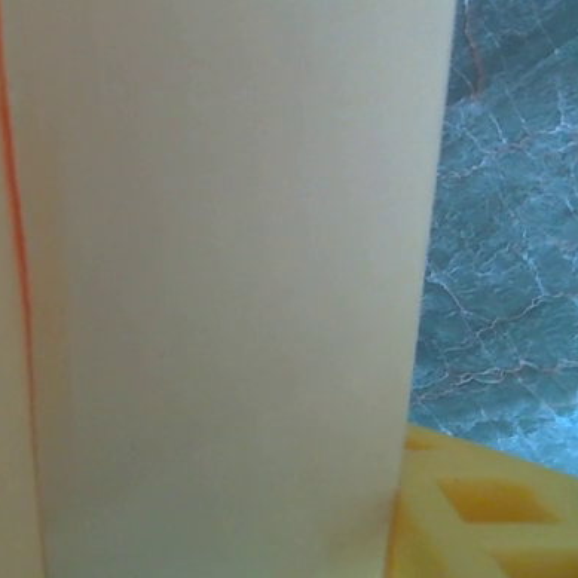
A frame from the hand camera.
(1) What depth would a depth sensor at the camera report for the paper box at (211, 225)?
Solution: About 5.5cm.
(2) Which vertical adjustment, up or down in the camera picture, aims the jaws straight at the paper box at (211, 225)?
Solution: Up.
